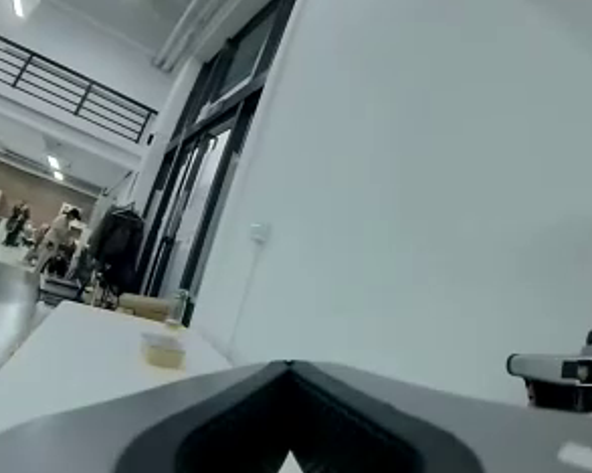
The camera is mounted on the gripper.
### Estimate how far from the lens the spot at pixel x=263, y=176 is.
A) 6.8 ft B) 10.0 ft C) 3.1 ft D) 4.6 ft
D) 4.6 ft

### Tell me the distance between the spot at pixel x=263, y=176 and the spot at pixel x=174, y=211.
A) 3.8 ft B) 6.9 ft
B) 6.9 ft

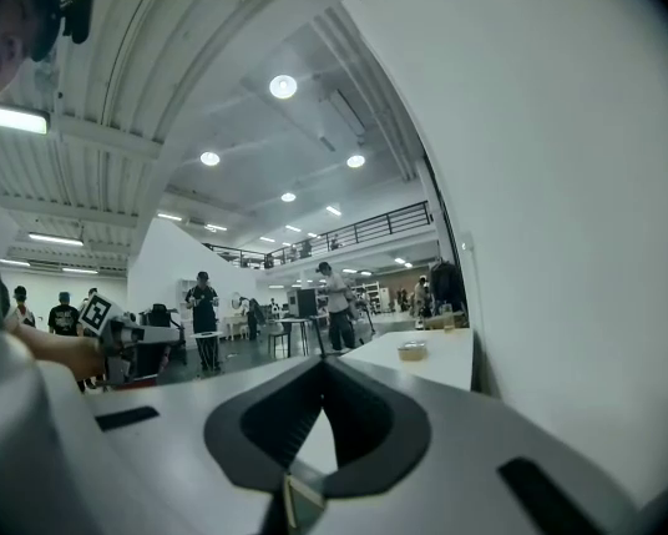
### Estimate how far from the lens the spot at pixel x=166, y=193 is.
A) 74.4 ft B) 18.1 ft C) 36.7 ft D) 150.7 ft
B) 18.1 ft

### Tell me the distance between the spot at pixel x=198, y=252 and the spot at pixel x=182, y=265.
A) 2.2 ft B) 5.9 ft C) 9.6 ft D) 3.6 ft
A) 2.2 ft

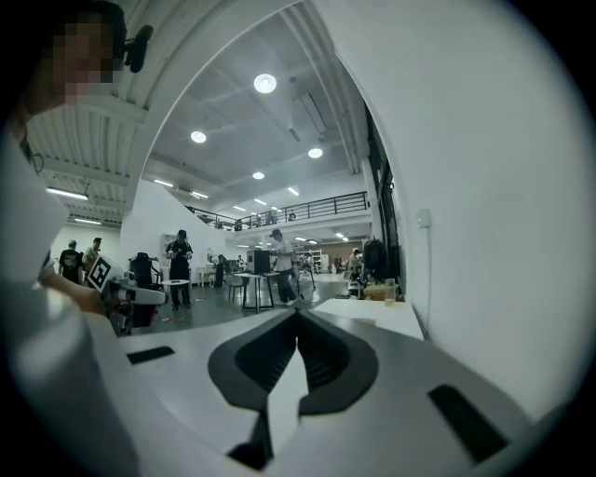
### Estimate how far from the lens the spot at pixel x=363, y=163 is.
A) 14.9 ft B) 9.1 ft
A) 14.9 ft

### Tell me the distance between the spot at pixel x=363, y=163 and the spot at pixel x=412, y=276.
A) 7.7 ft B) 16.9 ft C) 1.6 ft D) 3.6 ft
B) 16.9 ft

